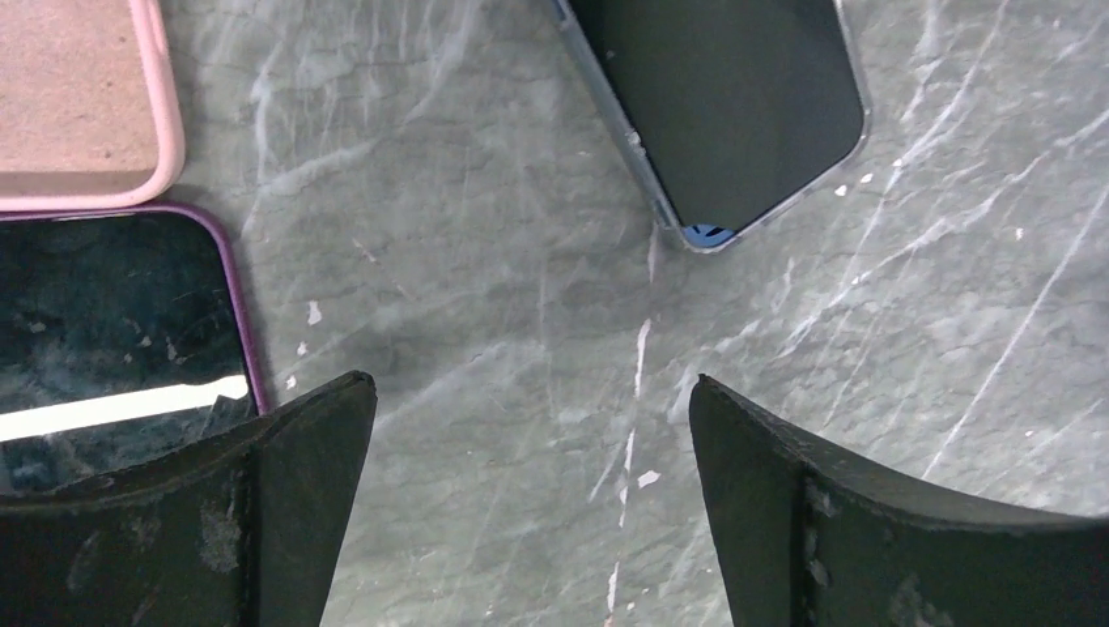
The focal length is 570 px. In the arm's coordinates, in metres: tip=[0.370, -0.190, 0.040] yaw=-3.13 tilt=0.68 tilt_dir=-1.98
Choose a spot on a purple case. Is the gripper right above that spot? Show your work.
Purple case: pixel (160, 208)
Where the gripper would land: (505, 349)
Offset right in the picture: about -0.084 m
Offset up in the picture: about 0.046 m
Picture right, in the arm's axes = (cos(yaw), sin(yaw)) = (cos(-3.13), sin(-3.13)) = (-1.000, -0.012)
Picture up, in the arm's axes = (-sin(yaw), cos(yaw)) = (0.012, -1.000)
Move = offset right * picture right + offset up * picture up = -0.084 * (-1.000, -0.012) + 0.046 * (0.012, -1.000) = (0.085, -0.045) m
New position = tip + move = (0.370, -0.190) + (0.085, -0.045) = (0.455, -0.235) m
Distance to move = sqrt(0.085^2 + (-0.045)^2) = 0.096 m
Lined up (within 0.02 m)? 0.096 >= 0.02, so no
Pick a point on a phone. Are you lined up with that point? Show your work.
Phone: pixel (128, 362)
Where the gripper would land: (505, 349)
Offset right in the picture: about -0.097 m
Offset up in the picture: about 0.008 m (measured in the arm's xy plane; from this camera angle, the point appears below the landing spot)
Picture right, in the arm's axes = (cos(yaw), sin(yaw)) = (cos(-3.13), sin(-3.13)) = (-1.000, -0.012)
Picture up, in the arm's axes = (-sin(yaw), cos(yaw)) = (0.012, -1.000)
Move = offset right * picture right + offset up * picture up = -0.097 * (-1.000, -0.012) + 0.008 * (0.012, -1.000) = (0.097, -0.007) m
New position = tip + move = (0.370, -0.190) + (0.097, -0.007) = (0.467, -0.197) m
Distance to move = sqrt(0.097^2 + (-0.007)^2) = 0.097 m
Lined up (within 0.02 m)? 0.097 >= 0.02, so no
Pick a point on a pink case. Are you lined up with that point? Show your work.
Pink case: pixel (90, 114)
Where the gripper would land: (505, 349)
Offset right in the picture: about -0.094 m
Offset up in the picture: about 0.066 m
Picture right, in the arm's axes = (cos(yaw), sin(yaw)) = (cos(-3.13), sin(-3.13)) = (-1.000, -0.012)
Picture up, in the arm's axes = (-sin(yaw), cos(yaw)) = (0.012, -1.000)
Move = offset right * picture right + offset up * picture up = -0.094 * (-1.000, -0.012) + 0.066 * (0.012, -1.000) = (0.095, -0.065) m
New position = tip + move = (0.370, -0.190) + (0.095, -0.065) = (0.465, -0.255) m
Distance to move = sqrt(0.095^2 + (-0.065)^2) = 0.115 m
Lined up (within 0.02 m)? 0.115 >= 0.02, so no
